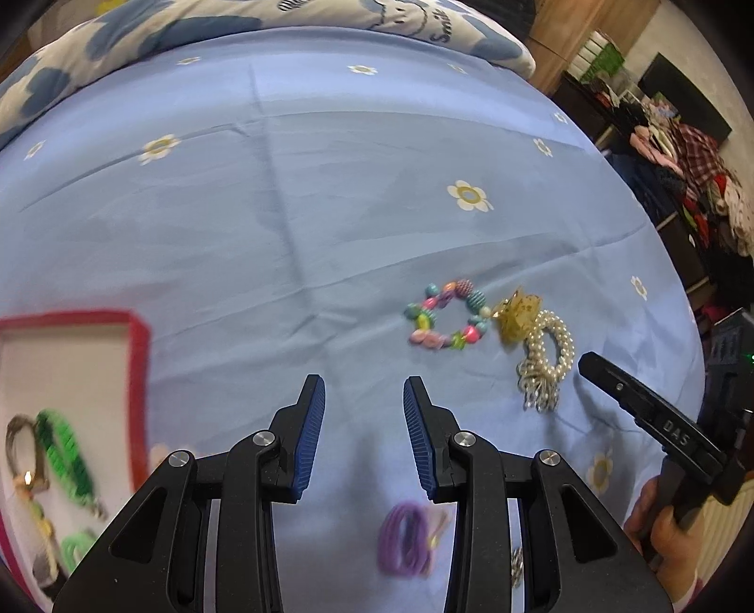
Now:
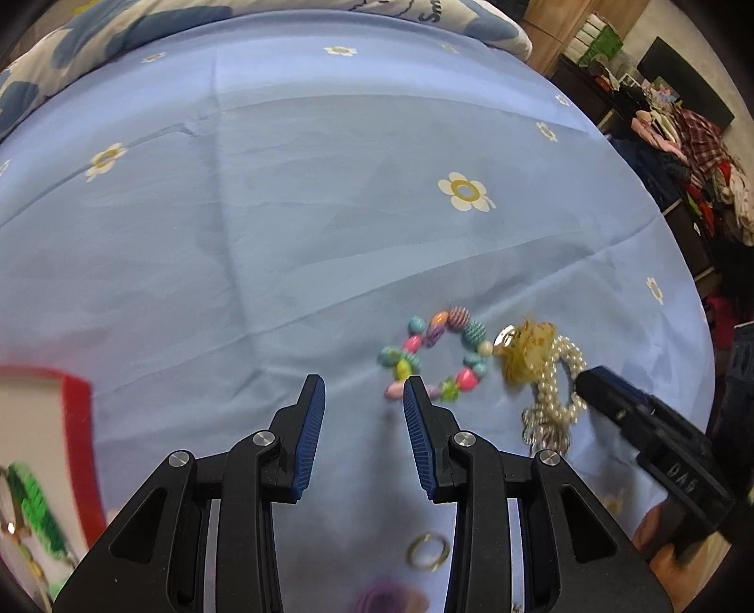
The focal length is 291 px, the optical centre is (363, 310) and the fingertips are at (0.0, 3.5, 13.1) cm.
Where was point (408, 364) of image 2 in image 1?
[426, 317]
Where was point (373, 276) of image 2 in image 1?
[399, 252]
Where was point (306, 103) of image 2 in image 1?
[338, 116]
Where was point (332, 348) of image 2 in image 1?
[370, 302]
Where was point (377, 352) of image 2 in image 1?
[403, 307]
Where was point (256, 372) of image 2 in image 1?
[310, 316]
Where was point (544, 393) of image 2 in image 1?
[534, 351]
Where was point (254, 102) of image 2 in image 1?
[294, 112]
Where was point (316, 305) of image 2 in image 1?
[357, 270]
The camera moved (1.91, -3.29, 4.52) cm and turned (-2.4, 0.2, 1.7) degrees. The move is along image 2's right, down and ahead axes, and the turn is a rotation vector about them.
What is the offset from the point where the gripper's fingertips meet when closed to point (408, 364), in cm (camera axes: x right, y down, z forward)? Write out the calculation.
Same point in image 1: (426, 317)
Lens distortion: small
With the camera's turn undone = (426, 317) rotated by (2.4, -0.2, -1.7) degrees = (425, 303)
Disparity in y = 303 - 364 = -61 px
Pixels from centre = 303 - 310 = -7 px
Depth = (focal length * move down - pixels from centre * move ahead) / disparity = (291 * (-3.29) - (-7) * 4.52) / (-61) = (-957.39 - (-31.64)) / (-61) = -925.75 / (-61) = 15.2 cm
Right of the camera = (x - centre x) * depth / focal length = (408 - 363) * 15.2 / 291 = 2.4 cm
Down from the camera = (y - centre y) * depth / focal length = (364 - 310) * 15.2 / 291 = 2.8 cm
Offset = (right, down, depth) - fingertips = (2.4, 2.8, 15.2) - (0.0, 3.5, 13.1) = (2.4, -0.7, 2.1) cm
Between the fingers? no
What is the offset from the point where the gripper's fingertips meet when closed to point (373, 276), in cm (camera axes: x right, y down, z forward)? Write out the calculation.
Same point in image 1: (399, 252)
Lens distortion: small
With the camera's turn undone = (399, 252) rotated by (2.4, -0.2, -1.7) degrees = (396, 238)
Disparity in y = 238 - 276 = -38 px
Pixels from centre = 238 - 310 = -72 px
Depth = (focal length * move down - pixels from centre * move ahead) / disparity = (291 * (-3.29) - (-72) * 4.52) / (-38) = (-957.39 - (-325.44)) / (-38) = -631.95 / (-38) = 16.6 cm
Right of the camera = (x - centre x) * depth / focal length = (373 - 363) * 16.6 / 291 = 0.6 cm
Down from the camera = (y - centre y) * depth / focal length = (276 - 310) * 16.6 / 291 = -1.9 cm
Offset = (right, down, depth) - fingertips = (0.6, -1.9, 16.6) - (0.0, 3.5, 13.1) = (0.6, -5.4, 3.5) cm
Between the fingers? no
